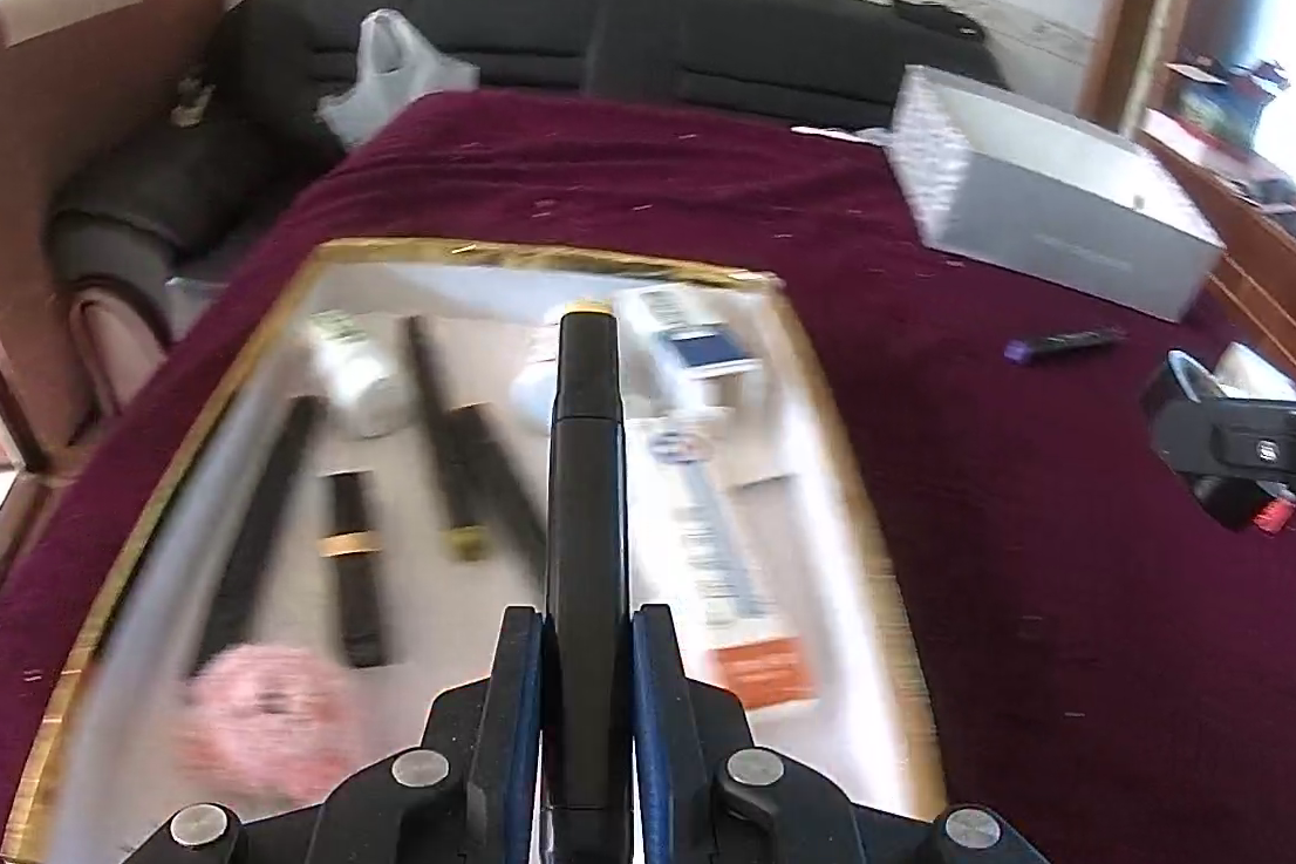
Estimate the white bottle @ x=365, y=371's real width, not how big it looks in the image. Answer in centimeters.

Approximately 3.1cm

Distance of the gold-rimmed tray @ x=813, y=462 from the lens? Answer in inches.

Approximately 10.4in

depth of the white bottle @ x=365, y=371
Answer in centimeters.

Approximately 27.7cm

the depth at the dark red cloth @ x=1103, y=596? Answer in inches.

Approximately 10.2in

